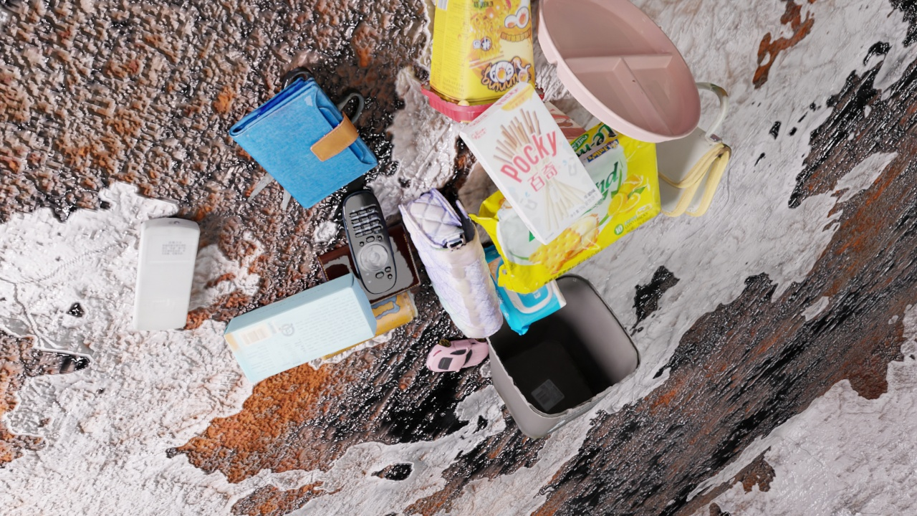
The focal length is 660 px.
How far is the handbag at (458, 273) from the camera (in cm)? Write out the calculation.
Endpoints: (423, 193), (489, 337)
Physical size ≈ 20.8 cm
Apparent size = √((489 − 423)² + (337 − 193)²) = 158 px
Distance from the camera = focal length × physical size ÷ apparent size = 660 × 20.8 ÷ 158 = 86.9 cm
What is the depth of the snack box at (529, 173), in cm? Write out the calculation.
Endpoints: (491, 105), (576, 220)
Physical size ≈ 15.1 cm
Apparent size = √((576 − 491)² + (220 − 105)²) = 143 px
Distance from the camera = focal length × physical size ÷ apparent size = 660 × 15.1 ÷ 143 = 69.7 cm
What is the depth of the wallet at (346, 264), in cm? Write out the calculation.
Endpoints: (325, 279), (411, 243)
Physical size ≈ 12.3 cm
Apparent size = √((411 − 325)² + (279 − 243)²) = 93 px
Distance from the camera = focal length × physical size ÷ apparent size = 660 × 12.3 ÷ 93 = 87.3 cm
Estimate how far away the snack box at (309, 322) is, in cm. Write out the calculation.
Endpoints: (233, 355), (368, 302)
Physical size ≈ 18.3 cm
Apparent size = √((368 − 233)² + (355 − 302)²) = 145 px
Distance from the camera = focal length × physical size ÷ apparent size = 660 × 18.3 ÷ 145 = 83.3 cm
